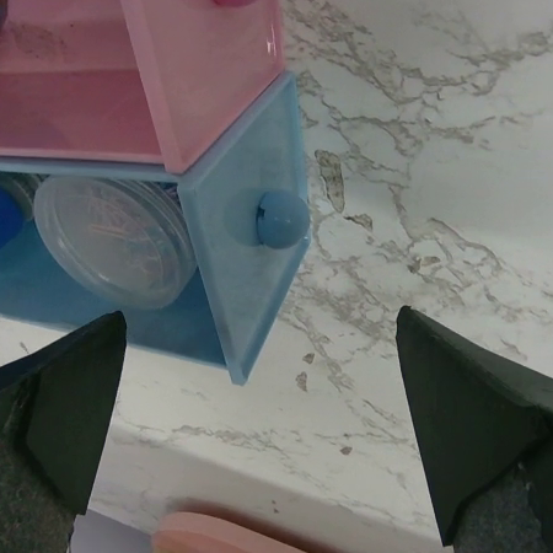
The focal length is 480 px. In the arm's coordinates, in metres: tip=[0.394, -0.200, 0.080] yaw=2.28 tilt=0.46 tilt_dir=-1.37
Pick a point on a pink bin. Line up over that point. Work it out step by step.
Pink bin: at (117, 62)
Where the gripper would land: (259, 320)
Error right in the picture ≈ -0.084 m
Error up in the picture ≈ 0.054 m
Picture right, in the arm's axes = (cos(yaw), sin(yaw)) = (cos(2.28), sin(2.28)) = (-0.651, 0.759)
Picture up, in the arm's axes = (-sin(yaw), cos(yaw)) = (-0.759, -0.651)
Move = error right · picture right + error up · picture up = -0.084 · (-0.651, 0.759) + 0.054 · (-0.759, -0.651) = (0.014, -0.099) m
Target = tip + move = (0.394, -0.200) + (0.014, -0.099) = (0.408, -0.299) m
Length of the move = √(0.014² + (-0.099)²) = 0.100 m
Lined up to begin with (within 0.02 m)? 0.100 ≥ 0.02, so no
